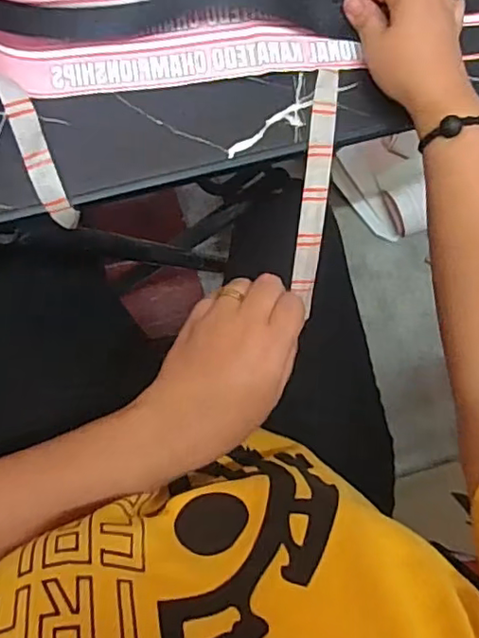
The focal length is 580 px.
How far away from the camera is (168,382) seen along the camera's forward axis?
35.4cm

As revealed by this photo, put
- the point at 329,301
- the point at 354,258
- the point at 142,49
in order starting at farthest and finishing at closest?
the point at 354,258 → the point at 329,301 → the point at 142,49

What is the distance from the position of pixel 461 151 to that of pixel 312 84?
126 millimetres

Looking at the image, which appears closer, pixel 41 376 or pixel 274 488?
pixel 274 488

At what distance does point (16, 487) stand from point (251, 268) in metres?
0.385

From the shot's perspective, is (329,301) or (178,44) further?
(329,301)

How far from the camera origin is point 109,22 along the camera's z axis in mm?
430

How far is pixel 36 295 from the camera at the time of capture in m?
0.679

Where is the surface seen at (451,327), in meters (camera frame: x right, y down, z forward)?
(0.144, 0.005, 0.401)

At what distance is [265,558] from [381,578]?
0.185 feet

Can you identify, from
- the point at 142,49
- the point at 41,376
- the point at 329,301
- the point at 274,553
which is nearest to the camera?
the point at 274,553

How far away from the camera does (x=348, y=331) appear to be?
0.628m

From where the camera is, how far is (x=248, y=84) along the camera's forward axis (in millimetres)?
444

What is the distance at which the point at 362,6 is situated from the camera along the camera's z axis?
1.448 ft

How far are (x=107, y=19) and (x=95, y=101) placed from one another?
0.204 feet

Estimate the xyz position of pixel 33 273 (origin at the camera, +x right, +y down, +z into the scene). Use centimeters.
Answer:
(-23.8, -5.3, 66.7)

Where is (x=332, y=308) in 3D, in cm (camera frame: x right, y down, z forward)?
(10.0, -1.2, 62.9)

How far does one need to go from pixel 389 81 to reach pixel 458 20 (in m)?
0.083

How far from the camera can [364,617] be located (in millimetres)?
252

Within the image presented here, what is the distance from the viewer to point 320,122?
0.448m

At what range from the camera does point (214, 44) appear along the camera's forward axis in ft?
1.446

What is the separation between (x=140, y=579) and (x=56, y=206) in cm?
26.0

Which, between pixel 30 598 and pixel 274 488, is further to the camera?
pixel 274 488
